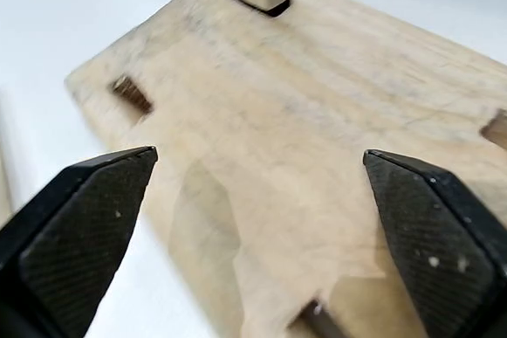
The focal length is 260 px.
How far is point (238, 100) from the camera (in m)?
0.133
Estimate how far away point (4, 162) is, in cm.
17.2
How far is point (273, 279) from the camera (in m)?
0.095
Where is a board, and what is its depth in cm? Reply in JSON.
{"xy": [270, 106], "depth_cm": 12.8}
